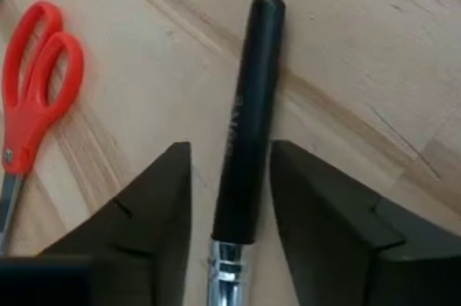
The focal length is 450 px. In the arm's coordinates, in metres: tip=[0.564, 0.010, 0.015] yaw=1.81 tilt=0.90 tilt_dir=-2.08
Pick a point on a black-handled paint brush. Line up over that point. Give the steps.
Black-handled paint brush: pixel (243, 129)
Where the gripper would land: (262, 165)
Offset right in the picture ≈ -0.004 m
Offset up in the picture ≈ 0.010 m
Picture right, in the arm's axes = (cos(yaw), sin(yaw)) = (cos(1.81), sin(1.81)) = (-0.237, 0.972)
Picture up, in the arm's axes = (-sin(yaw), cos(yaw)) = (-0.972, -0.237)
Move = offset right × picture right + offset up × picture up = -0.004 × (-0.237, 0.972) + 0.010 × (-0.972, -0.237) = (-0.009, -0.006) m
Target = tip + move = (0.564, 0.010) + (-0.009, -0.006) = (0.555, 0.004) m
Length of the move = √((-0.009)² + (-0.006)²) = 0.011 m
Lined up already (within 0.02 m)? 0.011 < 0.02, so yes
